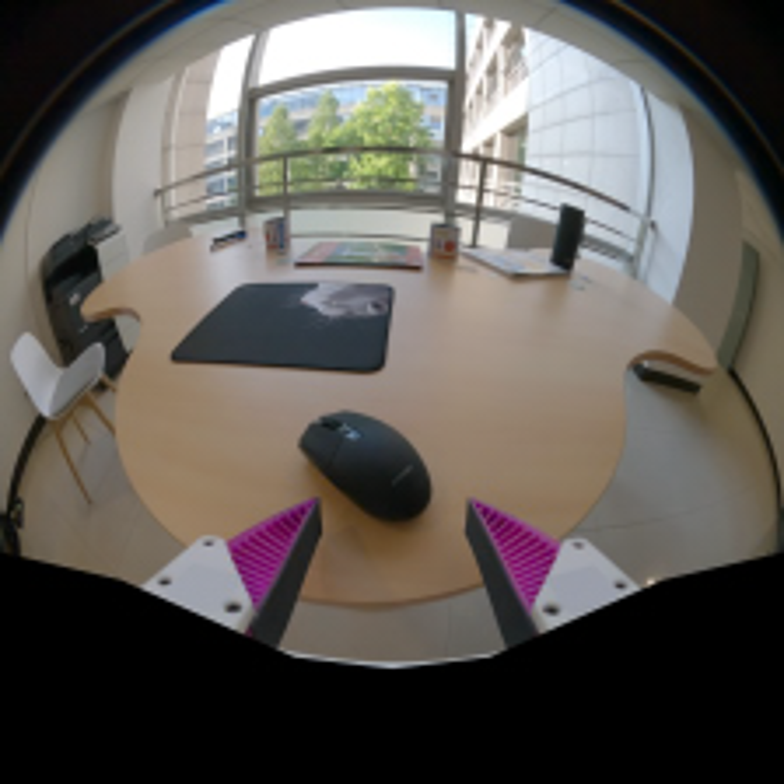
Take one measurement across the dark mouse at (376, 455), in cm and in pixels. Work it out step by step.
True size ≈ 5.4 cm
Opposite edges: (343, 489), (398, 434)
Size in pixels = √((398 − 343)² + (489 − 434)²) = 78 px
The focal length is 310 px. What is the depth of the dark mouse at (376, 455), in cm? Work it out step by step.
Depth = focal length × true size ÷ size in pixels = 310 × 5.4 ÷ 78 = 21.5 cm
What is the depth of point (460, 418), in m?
0.284
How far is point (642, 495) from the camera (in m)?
1.009
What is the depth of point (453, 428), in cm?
27.3
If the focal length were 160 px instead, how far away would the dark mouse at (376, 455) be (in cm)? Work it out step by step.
Depth = focal length × true size ÷ size in pixels = 160 × 5.4 ÷ 78 = 11.1 cm
